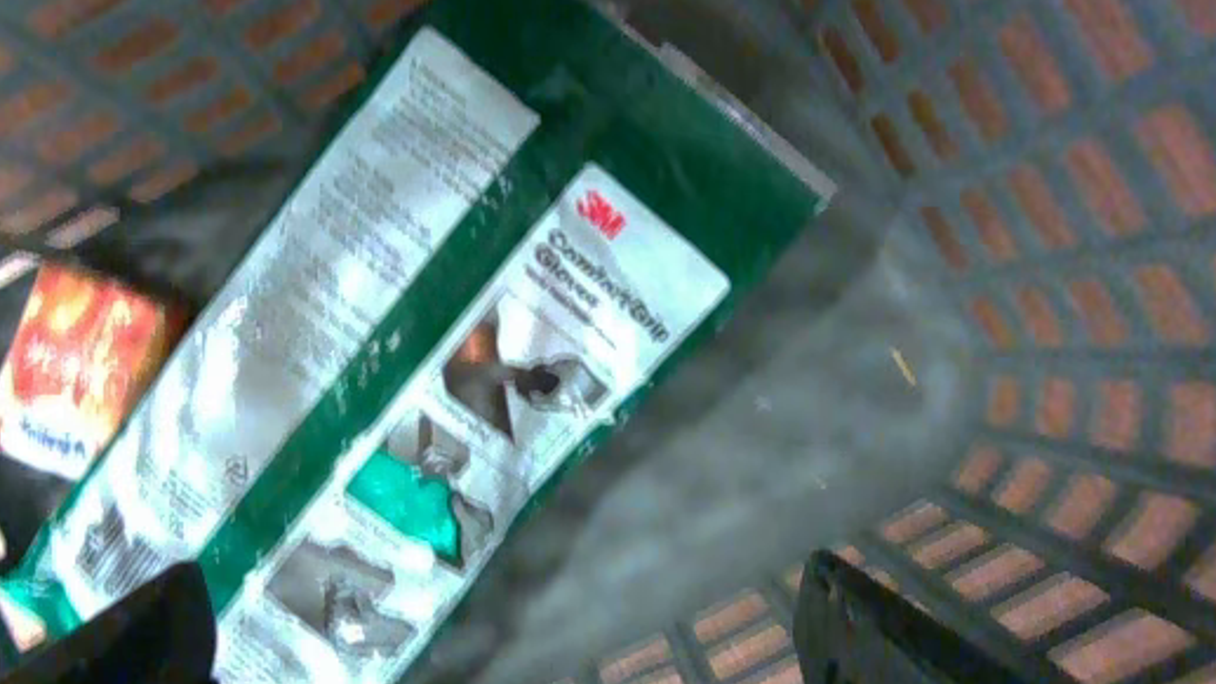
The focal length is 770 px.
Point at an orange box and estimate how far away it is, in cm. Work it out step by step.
Location: (97, 332)
Edges: (45, 471), (117, 282)
Span in pixels = √((117 - 45)² + (471 - 282)²) = 202 px
True span ≈ 7.4 cm
Distance from the camera = focal length × true span / span in pixels = 770 × 7.4 / 202 = 28.2 cm
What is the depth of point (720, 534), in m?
0.266
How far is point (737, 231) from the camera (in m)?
0.240
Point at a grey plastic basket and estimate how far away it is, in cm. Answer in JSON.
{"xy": [974, 374], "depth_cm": 26.0}
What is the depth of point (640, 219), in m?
0.240
